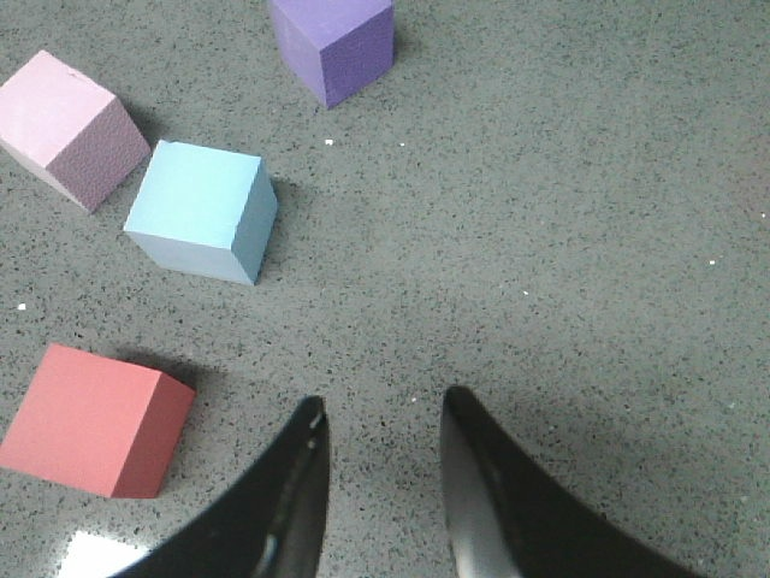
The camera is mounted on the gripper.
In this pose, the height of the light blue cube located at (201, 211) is 2.4 inches.
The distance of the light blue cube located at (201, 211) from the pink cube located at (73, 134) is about 3.6 inches.
